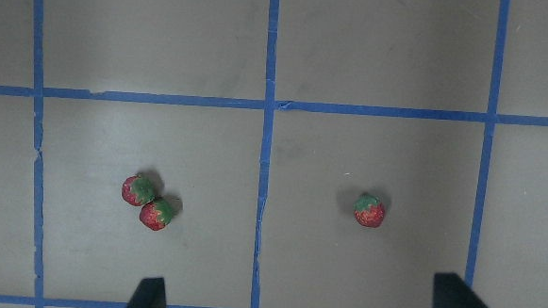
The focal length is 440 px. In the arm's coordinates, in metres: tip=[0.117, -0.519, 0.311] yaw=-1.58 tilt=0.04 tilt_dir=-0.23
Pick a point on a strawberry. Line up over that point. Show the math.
Strawberry: at (137, 188)
Where the gripper would land: (275, 162)
Error right in the image ~ -0.142 m
Error up in the image ~ -0.020 m
Image right, in the arm's axes = (cos(yaw), sin(yaw)) = (cos(-1.58), sin(-1.58)) = (-0.009, -1.000)
Image up, in the arm's axes = (-sin(yaw), cos(yaw)) = (1.000, -0.009)
Move = error right * image right + error up * image up = -0.142 * (-0.009, -1.000) + (-0.020) * (1.000, -0.009) = (-0.019, 0.142) m
Target = tip + move = (0.117, -0.519) + (-0.019, 0.142) = (0.098, -0.377) m
Length of the move = sqrt((-0.019)**2 + 0.142**2) = 0.143 m
Lined up before the move (within 0.02 m)? 0.143 >= 0.02, so no
